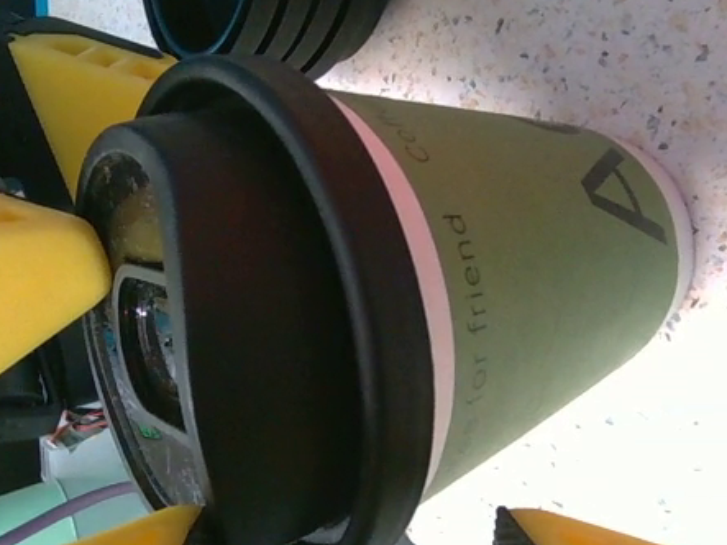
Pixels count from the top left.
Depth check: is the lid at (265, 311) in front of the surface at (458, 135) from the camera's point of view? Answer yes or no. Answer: Yes
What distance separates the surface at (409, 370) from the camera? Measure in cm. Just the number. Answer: 7.6
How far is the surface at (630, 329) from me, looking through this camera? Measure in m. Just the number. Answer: 0.131
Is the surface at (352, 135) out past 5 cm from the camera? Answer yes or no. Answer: Yes
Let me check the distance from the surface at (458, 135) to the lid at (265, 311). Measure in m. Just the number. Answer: 0.045
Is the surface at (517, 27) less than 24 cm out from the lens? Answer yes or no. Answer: Yes
